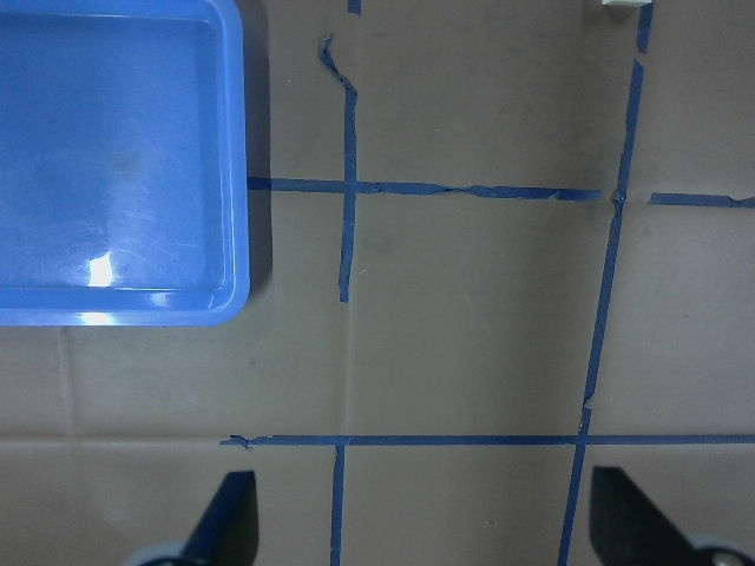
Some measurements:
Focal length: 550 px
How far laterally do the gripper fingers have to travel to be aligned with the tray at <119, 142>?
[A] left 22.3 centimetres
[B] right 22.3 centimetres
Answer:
A
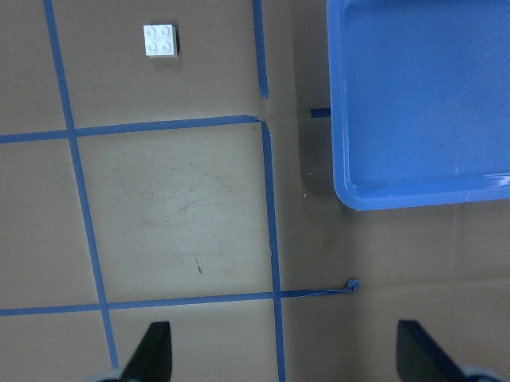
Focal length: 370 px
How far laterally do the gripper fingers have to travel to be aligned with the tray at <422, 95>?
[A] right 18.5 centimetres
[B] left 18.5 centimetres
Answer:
A
